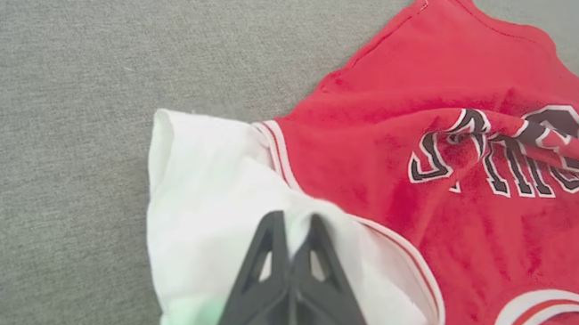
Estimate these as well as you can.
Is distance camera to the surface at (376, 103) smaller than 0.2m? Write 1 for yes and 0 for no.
0

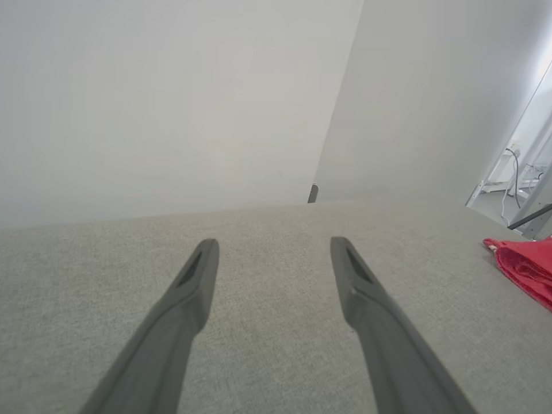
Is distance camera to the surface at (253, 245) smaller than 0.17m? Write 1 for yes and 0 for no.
0

